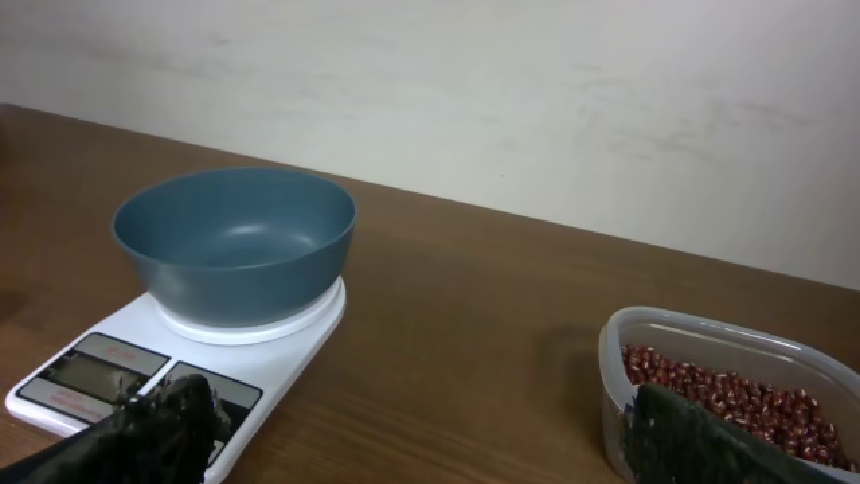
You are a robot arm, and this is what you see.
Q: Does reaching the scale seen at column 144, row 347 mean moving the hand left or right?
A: That's left.
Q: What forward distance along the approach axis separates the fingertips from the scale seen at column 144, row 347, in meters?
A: The scale seen at column 144, row 347 is 0.172 meters ahead.
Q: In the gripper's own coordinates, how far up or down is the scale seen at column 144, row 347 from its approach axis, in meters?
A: Shift 0.123 meters down.
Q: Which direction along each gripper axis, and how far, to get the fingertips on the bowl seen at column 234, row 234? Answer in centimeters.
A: It's 17.6 centimeters to the left, 8.7 centimeters down and 28.8 centimeters forward.
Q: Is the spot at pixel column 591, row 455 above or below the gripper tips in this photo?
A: In the photo, the spot at pixel column 591, row 455 is below the gripper tips.
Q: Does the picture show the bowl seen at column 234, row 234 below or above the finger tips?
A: In the picture, the bowl seen at column 234, row 234 is above the finger tips.
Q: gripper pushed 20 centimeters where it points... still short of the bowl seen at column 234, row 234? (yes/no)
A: Yes
